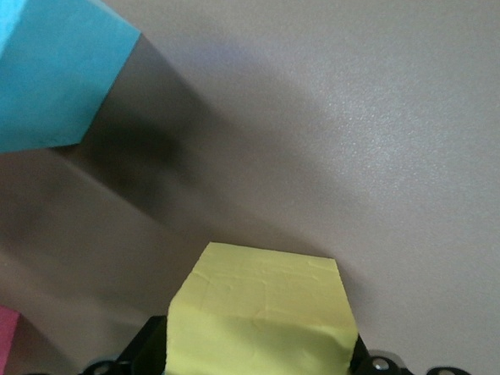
Prompt: Required end-effector translation to the light blue block at <66, 47>? Give it in millimetres. Answer in JSON. Positive means left and up and forward.
Response: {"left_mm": 57, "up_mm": 117, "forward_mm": -44}

Prompt: The gripper needs to line up with the yellow block at <262, 329>; what side-to-side move does that take? Give it in millimetres. Answer in JSON. Use signs: + is left.
Response: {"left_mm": -7}

